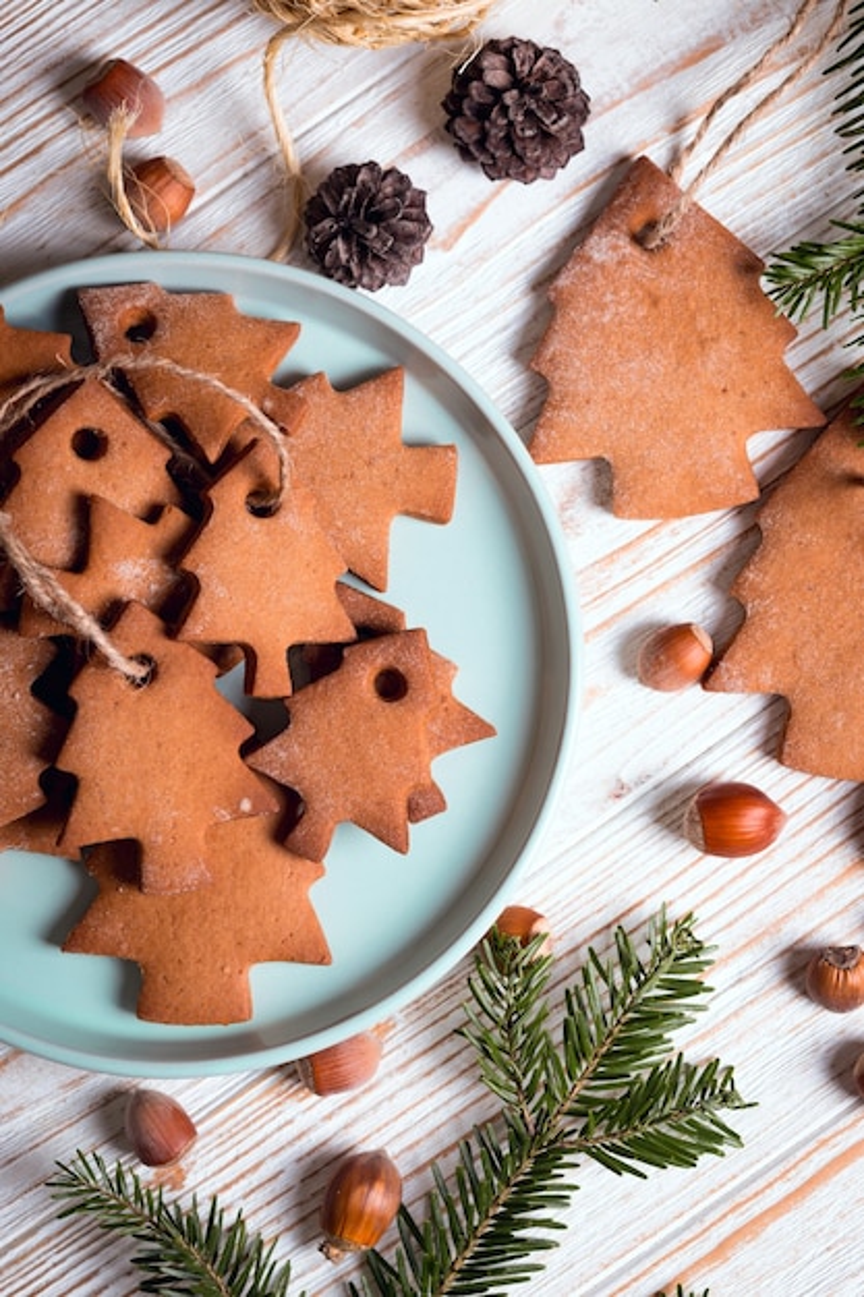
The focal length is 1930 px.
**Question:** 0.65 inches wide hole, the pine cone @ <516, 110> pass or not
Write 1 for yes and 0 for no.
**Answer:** 0

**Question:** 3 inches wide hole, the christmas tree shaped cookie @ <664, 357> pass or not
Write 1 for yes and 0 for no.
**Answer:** 1

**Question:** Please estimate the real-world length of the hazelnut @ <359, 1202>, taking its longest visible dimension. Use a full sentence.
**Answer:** Physically, the hazelnut @ <359, 1202> is about 1.0 inches in length.

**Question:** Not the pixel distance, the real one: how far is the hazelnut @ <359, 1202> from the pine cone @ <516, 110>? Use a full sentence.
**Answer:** The pine cone @ <516, 110> lies at a distance from the hazelnut @ <359, 1202> of about 8.9 inches.

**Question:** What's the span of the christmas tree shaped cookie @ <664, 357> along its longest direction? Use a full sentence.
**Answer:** The physical length of the christmas tree shaped cookie @ <664, 357> comes to roughly 2.9 inches.

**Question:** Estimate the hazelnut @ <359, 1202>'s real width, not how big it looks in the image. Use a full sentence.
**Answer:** The span of the hazelnut @ <359, 1202> from edge to edge is 0.6 inches.

